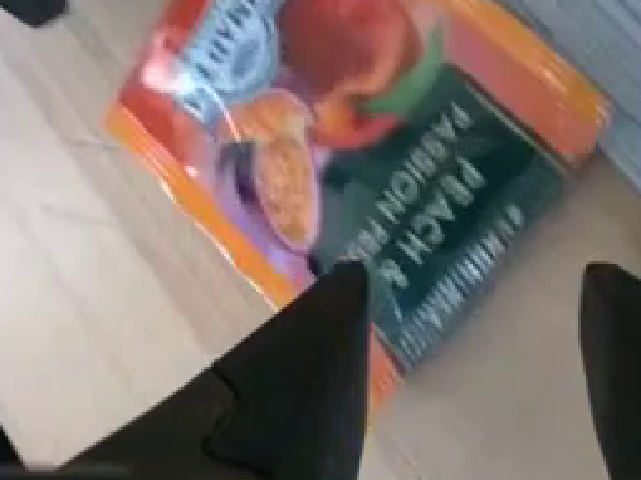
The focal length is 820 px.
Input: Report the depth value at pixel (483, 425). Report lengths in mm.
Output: 128mm.
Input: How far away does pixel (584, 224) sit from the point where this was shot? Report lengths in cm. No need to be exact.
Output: 11cm.
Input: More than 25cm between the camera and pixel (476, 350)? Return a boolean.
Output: False
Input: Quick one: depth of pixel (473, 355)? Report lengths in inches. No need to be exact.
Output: 5in.
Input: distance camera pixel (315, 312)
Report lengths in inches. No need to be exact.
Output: 3in.
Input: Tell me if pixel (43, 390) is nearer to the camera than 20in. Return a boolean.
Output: True
